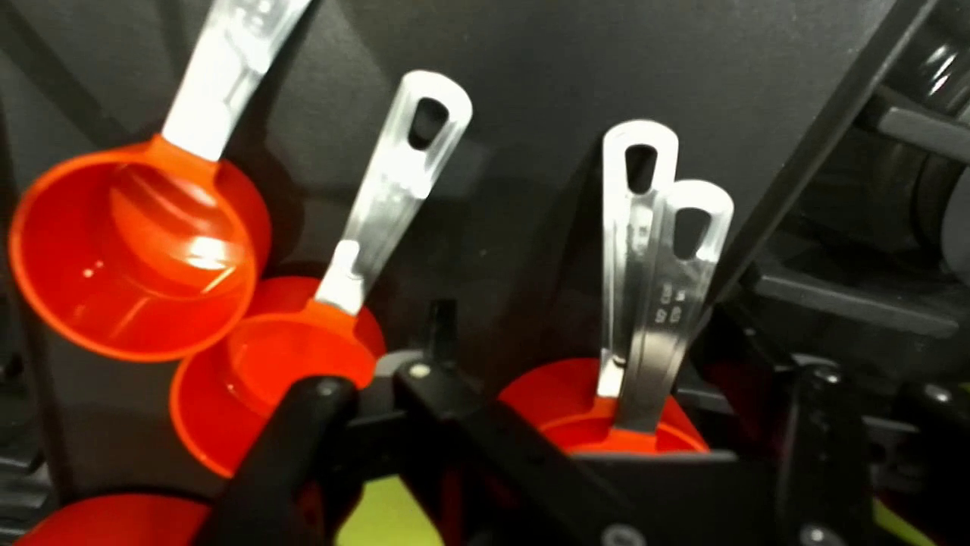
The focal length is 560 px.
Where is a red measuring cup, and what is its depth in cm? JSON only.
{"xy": [277, 342], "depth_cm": 19.3}
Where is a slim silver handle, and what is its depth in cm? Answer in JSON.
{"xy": [402, 173], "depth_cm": 15.1}
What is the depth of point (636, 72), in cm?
15.0
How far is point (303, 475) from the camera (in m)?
0.088
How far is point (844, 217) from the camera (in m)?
0.248
